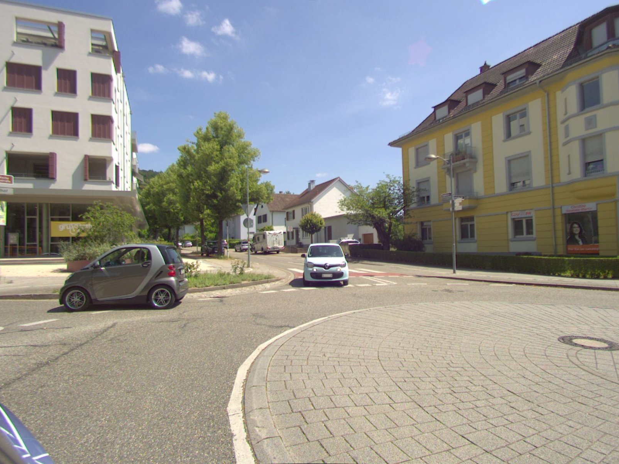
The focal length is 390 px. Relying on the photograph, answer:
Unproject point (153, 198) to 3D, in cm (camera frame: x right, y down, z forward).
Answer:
(-2675, -554, 6640)

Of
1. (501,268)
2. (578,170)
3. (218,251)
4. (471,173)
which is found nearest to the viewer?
(501,268)

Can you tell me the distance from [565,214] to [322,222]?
89.7 feet

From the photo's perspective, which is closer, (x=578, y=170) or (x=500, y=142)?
(x=578, y=170)

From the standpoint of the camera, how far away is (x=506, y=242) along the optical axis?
83.9 feet

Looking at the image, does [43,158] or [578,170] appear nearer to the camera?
[578,170]

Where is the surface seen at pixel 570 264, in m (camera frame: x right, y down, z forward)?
(10.99, 1.32, 16.07)

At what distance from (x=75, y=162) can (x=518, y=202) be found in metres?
29.6

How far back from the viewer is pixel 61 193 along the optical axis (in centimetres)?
2471

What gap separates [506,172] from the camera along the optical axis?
25.6 m

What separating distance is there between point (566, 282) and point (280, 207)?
197 ft

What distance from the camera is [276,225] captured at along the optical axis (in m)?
70.8

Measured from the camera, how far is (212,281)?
13750mm

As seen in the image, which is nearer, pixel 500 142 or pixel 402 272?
pixel 402 272

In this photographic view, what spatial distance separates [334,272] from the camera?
13.8m

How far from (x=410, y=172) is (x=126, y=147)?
28902mm

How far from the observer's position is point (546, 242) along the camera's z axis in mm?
23091

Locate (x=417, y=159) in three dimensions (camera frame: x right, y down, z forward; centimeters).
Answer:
(960, -625, 3402)

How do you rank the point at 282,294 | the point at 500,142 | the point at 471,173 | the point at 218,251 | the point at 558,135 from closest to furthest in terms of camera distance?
the point at 282,294, the point at 558,135, the point at 500,142, the point at 471,173, the point at 218,251

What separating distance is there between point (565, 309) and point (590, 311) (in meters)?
0.44

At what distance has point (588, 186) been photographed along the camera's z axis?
20.4 m

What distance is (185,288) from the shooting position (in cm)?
907

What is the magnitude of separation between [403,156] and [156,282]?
30.3m
